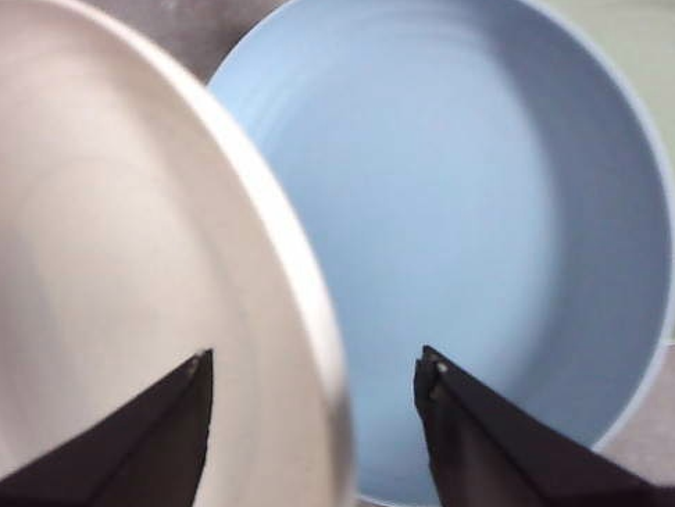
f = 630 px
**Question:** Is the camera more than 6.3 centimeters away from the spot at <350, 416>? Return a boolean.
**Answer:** True

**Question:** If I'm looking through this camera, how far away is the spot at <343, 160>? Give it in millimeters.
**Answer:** 266 millimeters

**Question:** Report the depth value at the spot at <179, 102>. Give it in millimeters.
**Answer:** 139 millimeters

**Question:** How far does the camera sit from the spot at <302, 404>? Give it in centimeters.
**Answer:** 13.8 centimeters

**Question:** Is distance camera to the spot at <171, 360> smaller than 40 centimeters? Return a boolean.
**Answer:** True

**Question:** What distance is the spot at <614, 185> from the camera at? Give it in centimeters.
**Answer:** 20.5 centimeters

